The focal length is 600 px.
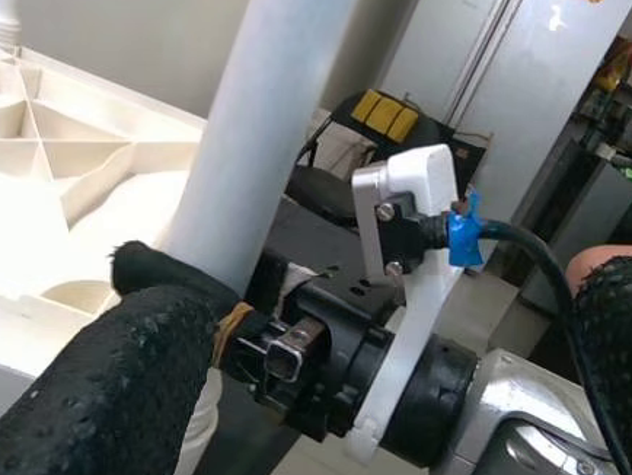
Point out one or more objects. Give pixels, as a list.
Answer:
- refrigerator (536,63)

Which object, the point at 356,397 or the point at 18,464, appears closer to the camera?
the point at 18,464

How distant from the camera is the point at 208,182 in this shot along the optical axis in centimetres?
23.9

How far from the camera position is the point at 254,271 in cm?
25.9

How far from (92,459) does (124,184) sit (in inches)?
19.16

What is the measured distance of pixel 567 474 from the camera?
195 millimetres

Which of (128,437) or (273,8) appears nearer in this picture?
(128,437)

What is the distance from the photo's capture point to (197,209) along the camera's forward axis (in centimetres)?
24.1

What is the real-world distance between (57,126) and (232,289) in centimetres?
41.8

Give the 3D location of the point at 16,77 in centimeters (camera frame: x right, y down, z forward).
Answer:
(-31.5, -16.8, 64.9)

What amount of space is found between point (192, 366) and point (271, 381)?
0.129 metres

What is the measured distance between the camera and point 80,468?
60 millimetres

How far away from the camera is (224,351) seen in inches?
8.65

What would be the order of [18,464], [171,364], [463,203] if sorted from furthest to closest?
[463,203]
[171,364]
[18,464]

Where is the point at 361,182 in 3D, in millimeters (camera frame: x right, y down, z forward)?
(17, -19, 211)

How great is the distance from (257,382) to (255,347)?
0.015m

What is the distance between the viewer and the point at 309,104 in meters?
0.237

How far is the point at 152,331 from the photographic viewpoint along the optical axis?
7.9cm
